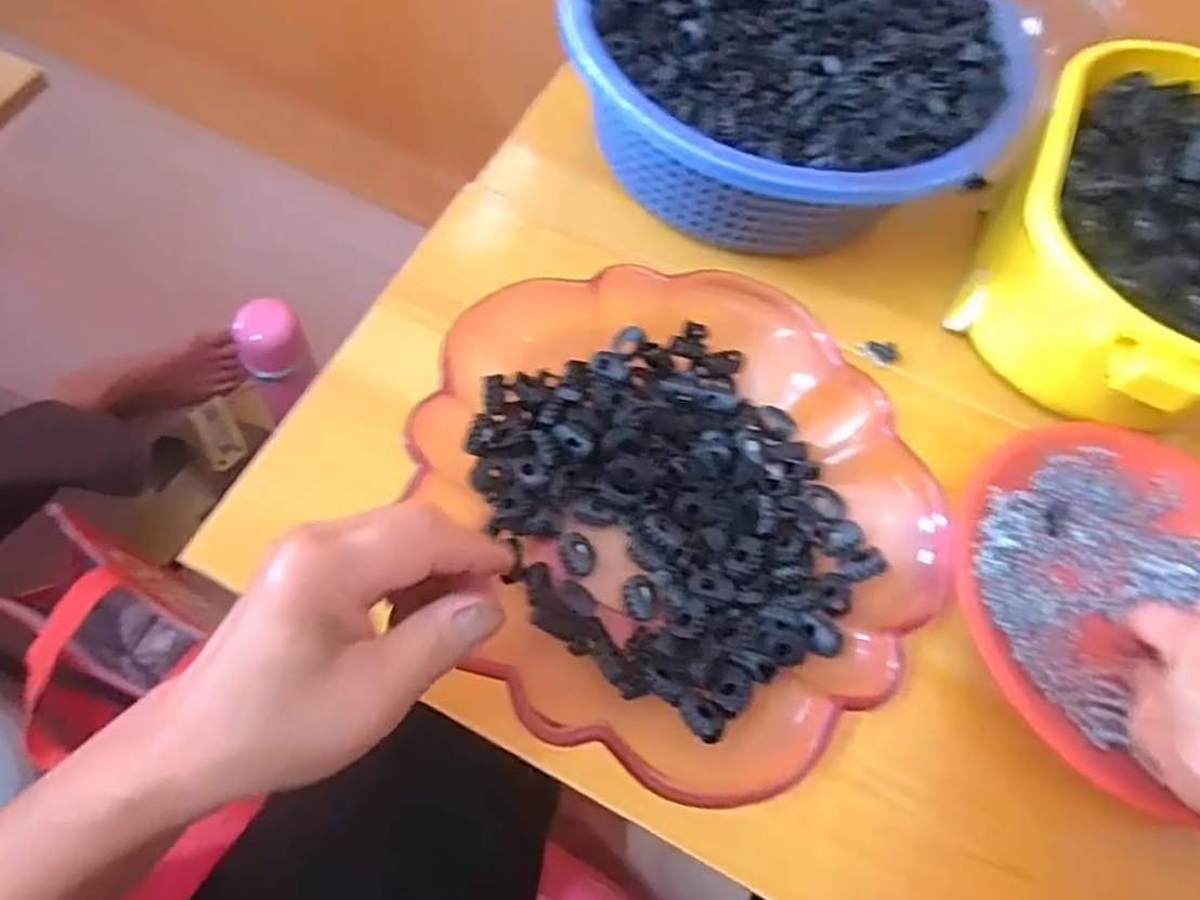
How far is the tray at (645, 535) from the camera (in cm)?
37.2
